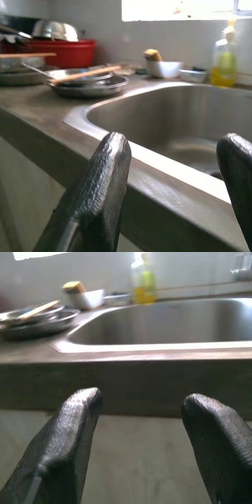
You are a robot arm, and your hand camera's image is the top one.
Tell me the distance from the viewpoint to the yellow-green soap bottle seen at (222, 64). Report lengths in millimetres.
621 mm
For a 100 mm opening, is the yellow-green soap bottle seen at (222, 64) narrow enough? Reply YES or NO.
YES
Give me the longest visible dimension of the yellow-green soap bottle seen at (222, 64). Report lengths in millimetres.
198 mm
